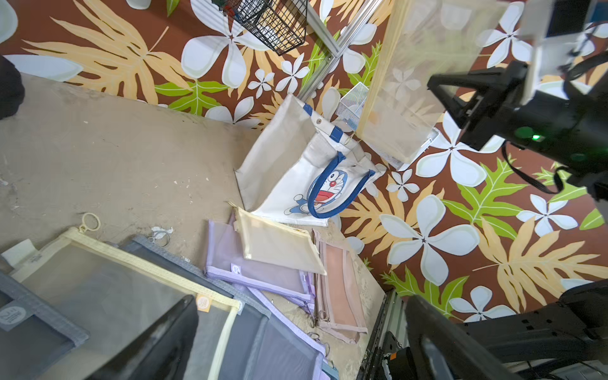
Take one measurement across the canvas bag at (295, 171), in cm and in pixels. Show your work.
True size ≈ 28.6 cm
Endpoints: (256, 141), (345, 208)
Apparent size = √((345 − 256)² + (208 − 141)²) = 111 px
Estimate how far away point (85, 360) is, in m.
0.205
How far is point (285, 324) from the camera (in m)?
0.350
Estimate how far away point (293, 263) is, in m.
0.442
